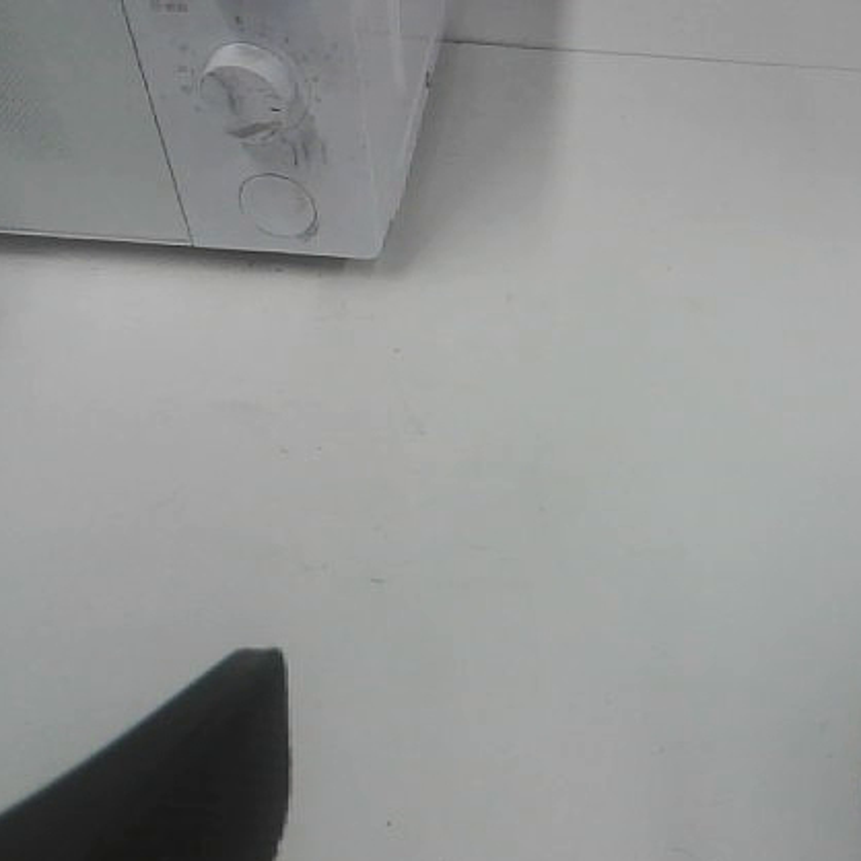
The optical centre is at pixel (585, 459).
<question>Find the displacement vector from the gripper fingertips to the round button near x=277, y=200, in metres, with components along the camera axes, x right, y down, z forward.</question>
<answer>(-0.146, -0.151, 0.368)</answer>
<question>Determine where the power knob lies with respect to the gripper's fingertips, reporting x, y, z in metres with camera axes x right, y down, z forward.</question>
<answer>(-0.138, -0.183, 0.304)</answer>
